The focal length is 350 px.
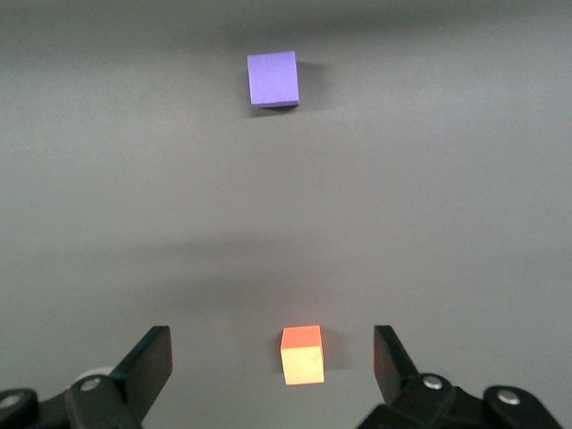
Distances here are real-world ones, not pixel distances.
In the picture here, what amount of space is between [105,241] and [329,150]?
394mm

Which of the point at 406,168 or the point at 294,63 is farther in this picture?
the point at 406,168

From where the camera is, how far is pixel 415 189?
51.8 centimetres

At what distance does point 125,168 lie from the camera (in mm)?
540

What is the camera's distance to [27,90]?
0.524 m

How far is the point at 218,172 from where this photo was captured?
531 mm

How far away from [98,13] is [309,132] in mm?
349

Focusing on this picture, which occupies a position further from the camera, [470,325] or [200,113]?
[470,325]

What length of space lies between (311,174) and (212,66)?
213 millimetres

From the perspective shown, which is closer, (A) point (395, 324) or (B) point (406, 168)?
(B) point (406, 168)

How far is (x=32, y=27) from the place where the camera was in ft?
1.652

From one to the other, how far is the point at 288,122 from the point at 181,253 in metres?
0.269

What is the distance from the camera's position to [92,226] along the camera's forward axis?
22.21 inches

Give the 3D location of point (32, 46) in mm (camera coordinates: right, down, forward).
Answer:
(-380, -251, 510)

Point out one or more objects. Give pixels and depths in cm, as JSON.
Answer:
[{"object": "purple block", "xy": [273, 79], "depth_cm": 44.7}, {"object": "orange block", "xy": [302, 355], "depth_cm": 52.6}]

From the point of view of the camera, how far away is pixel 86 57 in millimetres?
508

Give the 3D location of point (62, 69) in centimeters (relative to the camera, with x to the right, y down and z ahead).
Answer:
(-33.9, -22.0, 51.4)

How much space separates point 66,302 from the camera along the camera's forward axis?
1.961 ft
